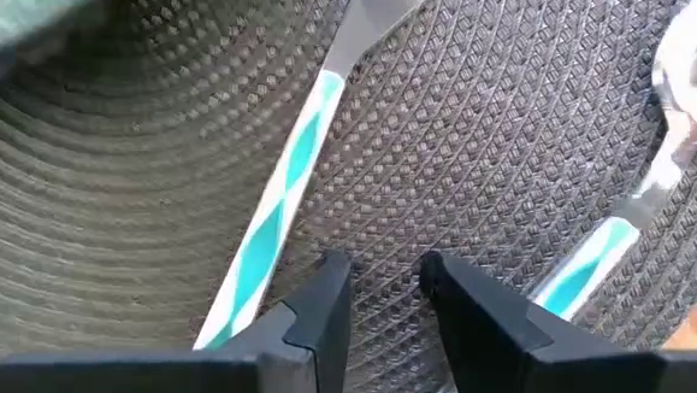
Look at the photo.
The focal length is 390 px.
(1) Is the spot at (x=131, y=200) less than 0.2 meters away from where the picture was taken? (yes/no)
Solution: yes
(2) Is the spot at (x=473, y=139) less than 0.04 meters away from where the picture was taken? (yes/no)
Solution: no
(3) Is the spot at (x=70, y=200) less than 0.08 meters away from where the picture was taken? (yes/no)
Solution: no
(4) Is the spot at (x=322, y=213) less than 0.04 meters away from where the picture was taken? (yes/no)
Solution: no
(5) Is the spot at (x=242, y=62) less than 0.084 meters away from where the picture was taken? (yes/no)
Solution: no
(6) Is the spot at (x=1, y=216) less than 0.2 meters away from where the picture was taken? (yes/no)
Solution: yes
